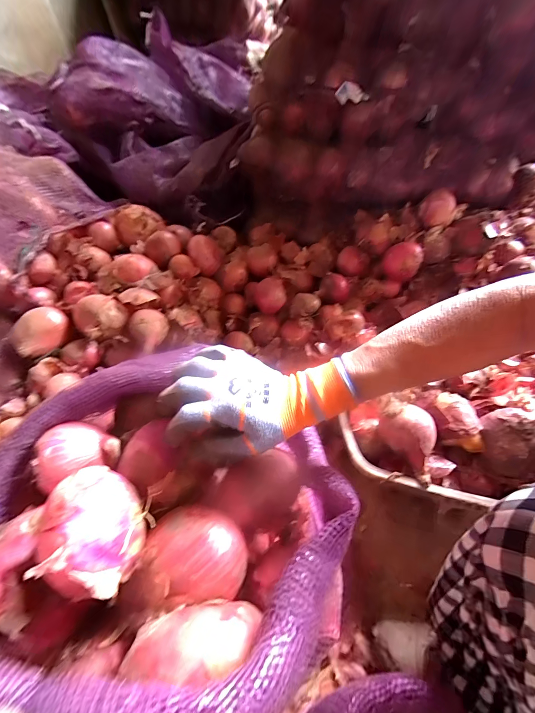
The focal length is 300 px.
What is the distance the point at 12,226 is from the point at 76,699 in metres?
0.773

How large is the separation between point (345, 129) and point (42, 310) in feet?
2.752

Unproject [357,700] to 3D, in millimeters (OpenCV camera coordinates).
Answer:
(78, 297, 257)

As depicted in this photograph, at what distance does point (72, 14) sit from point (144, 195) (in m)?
1.379

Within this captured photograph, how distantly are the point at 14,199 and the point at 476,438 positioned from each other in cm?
99.2

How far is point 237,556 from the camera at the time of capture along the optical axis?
0.246 m

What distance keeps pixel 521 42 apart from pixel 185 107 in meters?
1.030

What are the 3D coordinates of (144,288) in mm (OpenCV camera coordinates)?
(-263, -146, 639)

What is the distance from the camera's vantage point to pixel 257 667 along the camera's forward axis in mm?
175

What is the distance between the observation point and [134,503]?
0.243 meters

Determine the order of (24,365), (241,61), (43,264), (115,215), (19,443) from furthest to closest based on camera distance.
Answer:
(241,61) > (115,215) > (43,264) > (24,365) > (19,443)

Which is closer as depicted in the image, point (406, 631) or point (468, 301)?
point (468, 301)

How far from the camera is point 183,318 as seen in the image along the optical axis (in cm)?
65.7

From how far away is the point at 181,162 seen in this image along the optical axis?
834 mm

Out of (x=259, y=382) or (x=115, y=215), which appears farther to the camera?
(x=115, y=215)

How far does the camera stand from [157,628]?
203 millimetres

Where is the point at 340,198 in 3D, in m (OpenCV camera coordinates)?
(0.214, -0.459, 0.866)

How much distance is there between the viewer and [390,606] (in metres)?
0.456

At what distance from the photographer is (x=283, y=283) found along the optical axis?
73.6cm

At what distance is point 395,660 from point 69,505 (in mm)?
467

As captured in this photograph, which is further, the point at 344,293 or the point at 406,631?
the point at 344,293

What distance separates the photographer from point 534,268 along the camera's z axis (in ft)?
2.245

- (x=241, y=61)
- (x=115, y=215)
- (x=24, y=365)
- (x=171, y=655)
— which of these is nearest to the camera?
(x=171, y=655)
